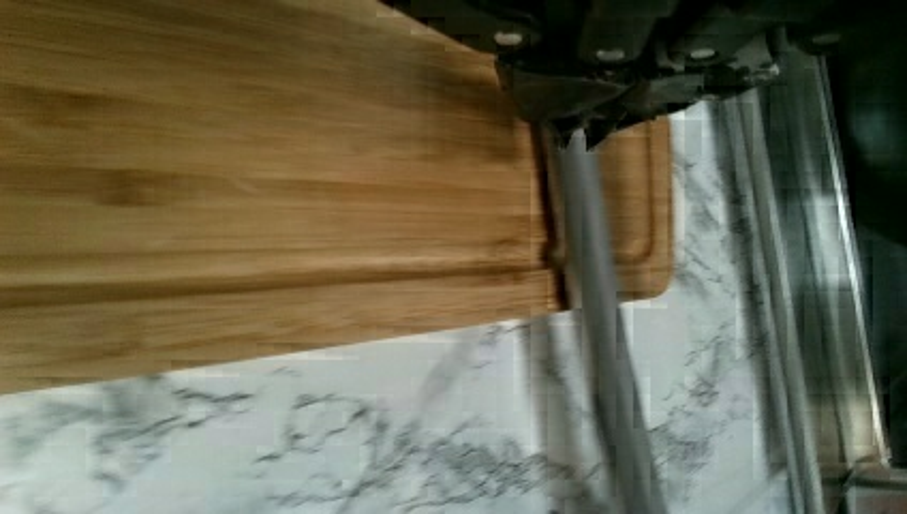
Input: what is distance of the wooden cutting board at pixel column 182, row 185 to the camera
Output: 14.1 centimetres.
